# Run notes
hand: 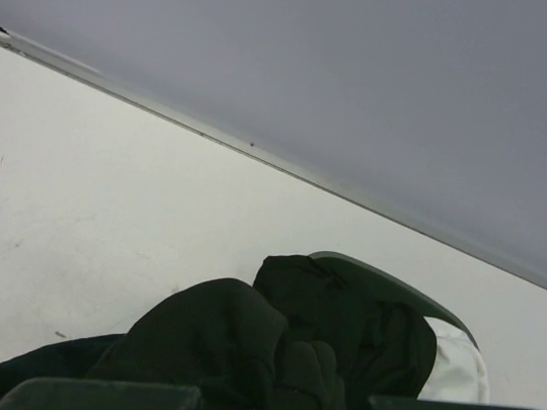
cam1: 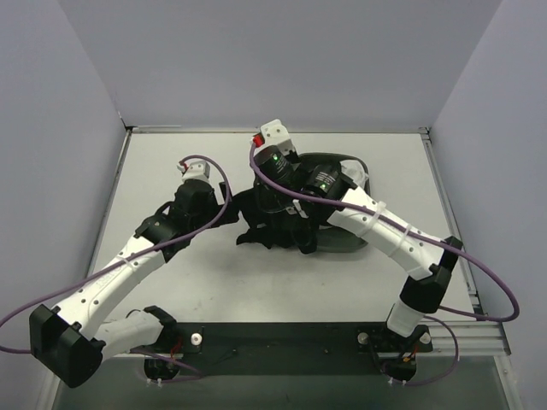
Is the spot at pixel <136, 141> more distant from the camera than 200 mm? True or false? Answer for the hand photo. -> true
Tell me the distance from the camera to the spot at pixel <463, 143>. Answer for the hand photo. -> ~489 mm
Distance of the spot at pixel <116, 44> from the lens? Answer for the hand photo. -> ~507 mm
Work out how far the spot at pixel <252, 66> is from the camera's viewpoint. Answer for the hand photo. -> ~489 mm
